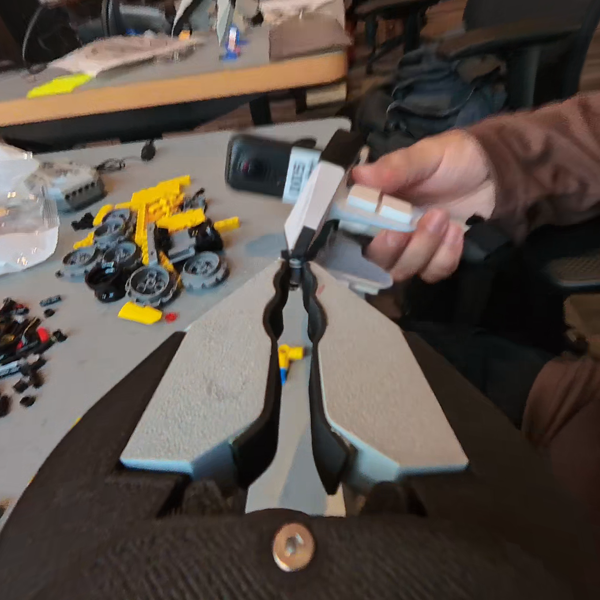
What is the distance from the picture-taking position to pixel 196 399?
0.250 ft

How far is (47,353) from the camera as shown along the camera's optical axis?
0.27m

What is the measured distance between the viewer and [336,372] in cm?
8.3

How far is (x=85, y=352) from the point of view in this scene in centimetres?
26.3

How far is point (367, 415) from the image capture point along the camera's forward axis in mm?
73

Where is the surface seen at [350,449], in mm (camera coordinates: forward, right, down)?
(68, 10, 29)

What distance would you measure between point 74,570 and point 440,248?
0.710 feet

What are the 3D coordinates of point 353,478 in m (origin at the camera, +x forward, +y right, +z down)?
(0.070, 0.011, 0.036)

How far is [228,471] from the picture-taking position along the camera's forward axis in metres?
0.07

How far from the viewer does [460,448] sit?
0.220 ft

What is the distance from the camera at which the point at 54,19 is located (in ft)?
2.72

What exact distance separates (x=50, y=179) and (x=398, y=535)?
50.0cm

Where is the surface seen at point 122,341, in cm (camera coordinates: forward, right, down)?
(26.5, -13.3, 3.2)

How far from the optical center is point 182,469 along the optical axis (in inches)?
2.49
